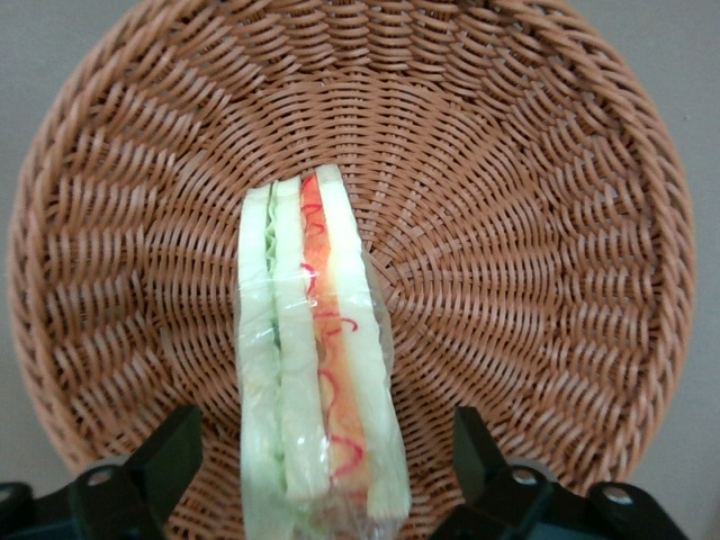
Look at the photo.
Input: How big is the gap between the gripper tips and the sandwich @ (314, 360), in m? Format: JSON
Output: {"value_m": 0.037}
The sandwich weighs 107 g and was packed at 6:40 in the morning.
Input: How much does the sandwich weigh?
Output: The sandwich weighs 107 g.
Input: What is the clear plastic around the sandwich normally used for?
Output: It is used to wrap food and keep it clean and fresh.
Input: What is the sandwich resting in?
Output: A round, brown woven basket
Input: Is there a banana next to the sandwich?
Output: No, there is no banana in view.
